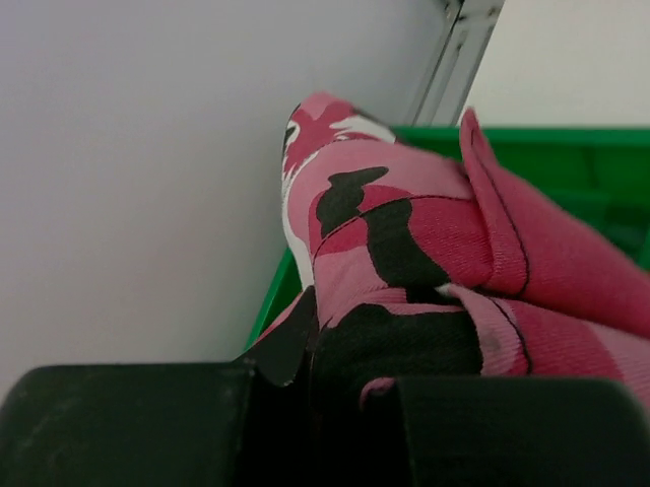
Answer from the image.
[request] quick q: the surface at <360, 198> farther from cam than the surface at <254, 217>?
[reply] no
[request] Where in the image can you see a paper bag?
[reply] not found
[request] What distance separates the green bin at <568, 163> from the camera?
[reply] ~23 cm
